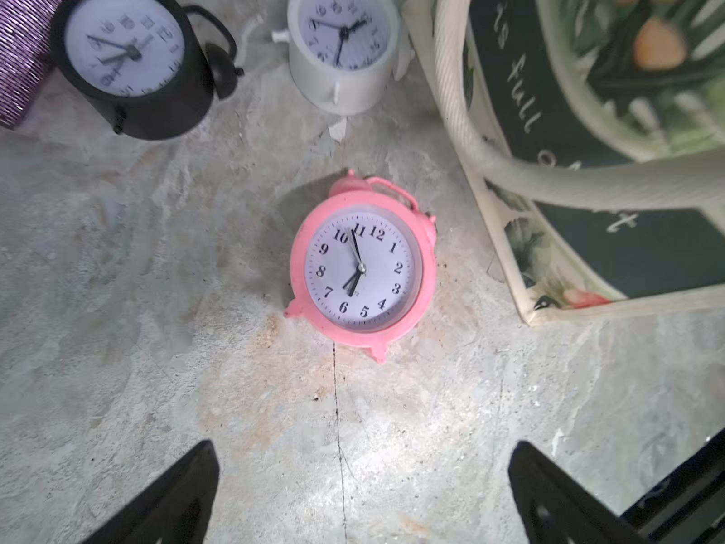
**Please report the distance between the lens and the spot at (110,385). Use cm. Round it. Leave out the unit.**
22

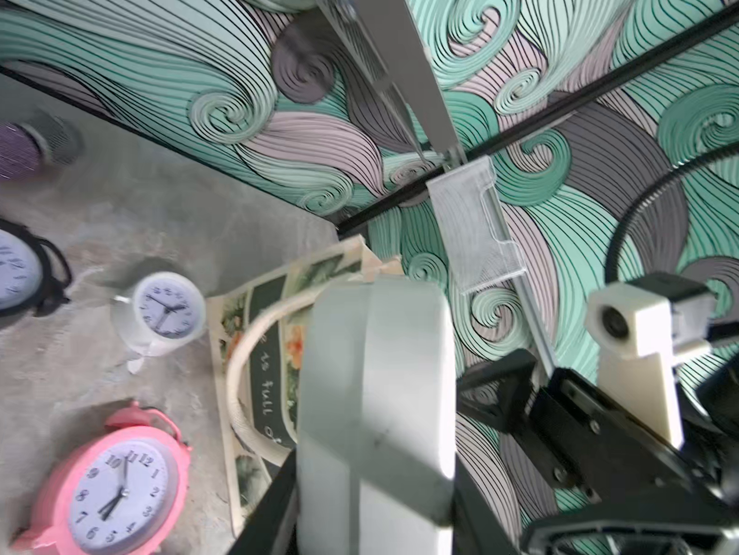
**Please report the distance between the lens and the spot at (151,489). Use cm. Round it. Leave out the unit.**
30

